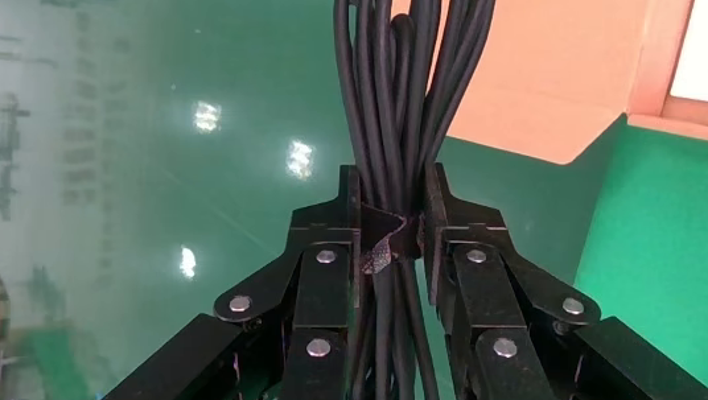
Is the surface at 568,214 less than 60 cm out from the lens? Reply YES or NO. YES
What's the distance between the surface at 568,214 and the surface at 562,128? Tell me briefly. About 8.5 cm, straight-line.
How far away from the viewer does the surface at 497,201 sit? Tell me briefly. It's 51.1 cm away.
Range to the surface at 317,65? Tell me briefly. The camera is 70.2 cm from the surface at 317,65.
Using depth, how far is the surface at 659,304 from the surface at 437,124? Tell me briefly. I'd say 34.0 cm.
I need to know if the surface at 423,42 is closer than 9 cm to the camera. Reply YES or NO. NO
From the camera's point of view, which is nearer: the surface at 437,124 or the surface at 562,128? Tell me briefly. It's the surface at 437,124.
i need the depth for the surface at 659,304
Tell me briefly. 41.5 cm.
